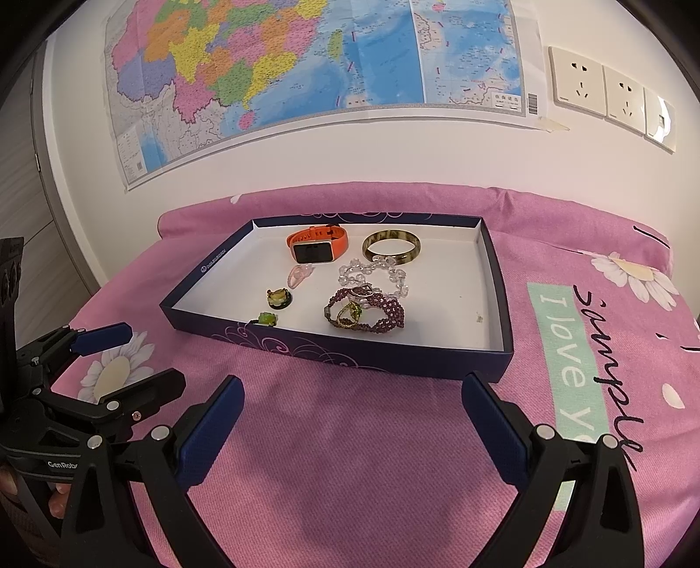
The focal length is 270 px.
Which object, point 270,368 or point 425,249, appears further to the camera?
point 425,249

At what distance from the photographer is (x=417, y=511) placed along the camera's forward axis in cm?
10.0

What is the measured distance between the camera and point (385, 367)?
0.166 metres

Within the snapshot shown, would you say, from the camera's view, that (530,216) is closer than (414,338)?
No

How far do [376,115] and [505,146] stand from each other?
17.7cm

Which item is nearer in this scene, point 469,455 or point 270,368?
point 469,455

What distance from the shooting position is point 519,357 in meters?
0.159

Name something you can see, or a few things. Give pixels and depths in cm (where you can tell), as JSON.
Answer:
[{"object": "clear bead bracelet", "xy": [372, 273]}, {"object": "orange smartwatch", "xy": [316, 245], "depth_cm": 26.8}, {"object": "large map", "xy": [306, 66]}, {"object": "shallow dark-blue box", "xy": [350, 354], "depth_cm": 16.6}, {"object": "brown-green bangle", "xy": [392, 248]}, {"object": "pink charm", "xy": [301, 275], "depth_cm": 26.1}]

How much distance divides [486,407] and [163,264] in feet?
1.553

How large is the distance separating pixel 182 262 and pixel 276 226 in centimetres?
16.9

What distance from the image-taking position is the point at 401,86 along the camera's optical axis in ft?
0.843

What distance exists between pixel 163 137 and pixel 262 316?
0.523 m

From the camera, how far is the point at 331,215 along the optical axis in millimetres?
311

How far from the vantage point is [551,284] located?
0.204 meters

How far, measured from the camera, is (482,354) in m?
0.134

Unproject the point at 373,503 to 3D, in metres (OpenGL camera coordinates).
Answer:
(0.011, -0.102, -0.107)

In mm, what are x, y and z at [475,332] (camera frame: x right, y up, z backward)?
(92, -22, -183)

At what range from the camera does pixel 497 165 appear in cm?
28.4
